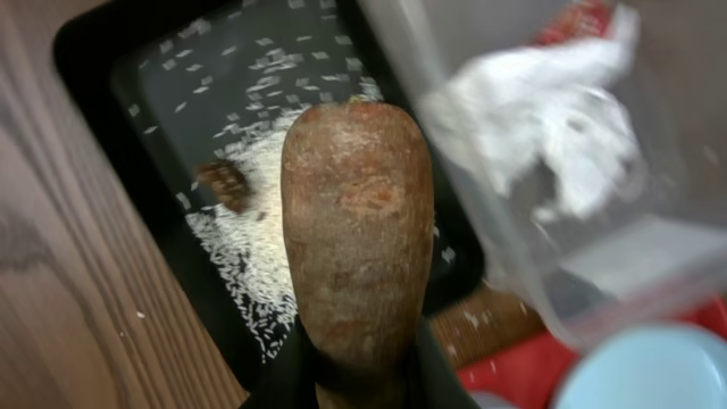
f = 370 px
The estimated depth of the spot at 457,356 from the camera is 0.299 m.
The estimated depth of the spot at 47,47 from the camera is 0.256 m.
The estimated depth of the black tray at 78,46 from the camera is 0.228 m.
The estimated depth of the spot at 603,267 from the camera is 0.243 m.
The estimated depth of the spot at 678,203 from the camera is 0.308 m.
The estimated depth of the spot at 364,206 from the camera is 0.064 m.
